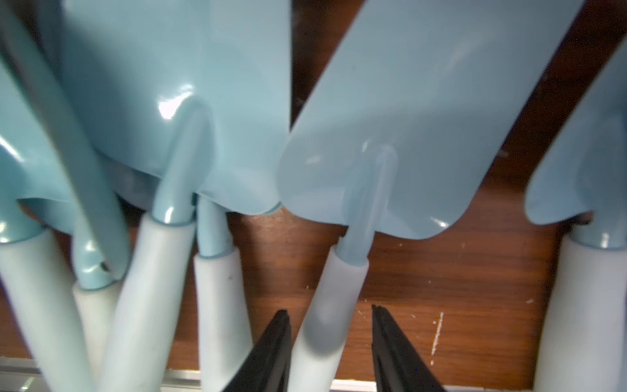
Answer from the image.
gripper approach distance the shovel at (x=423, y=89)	17 mm
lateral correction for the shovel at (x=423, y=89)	right
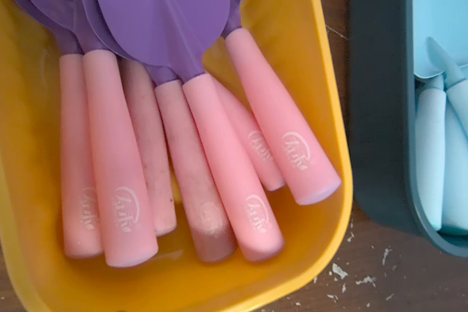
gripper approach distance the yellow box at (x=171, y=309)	31 mm
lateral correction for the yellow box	left
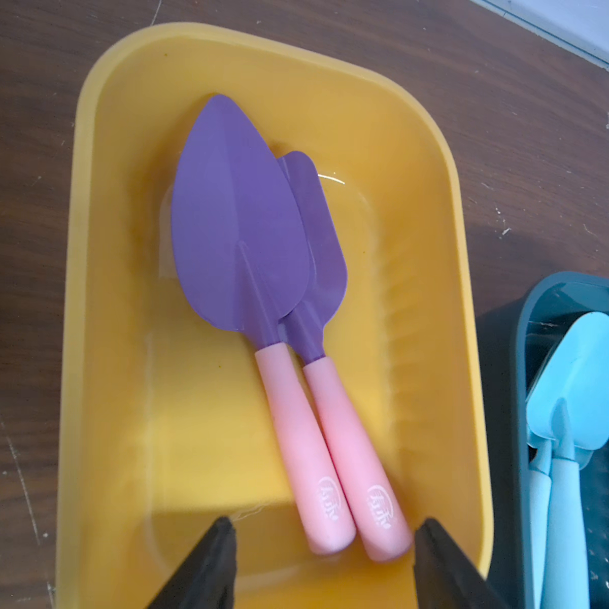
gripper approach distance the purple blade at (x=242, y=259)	104 mm
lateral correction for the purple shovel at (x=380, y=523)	right
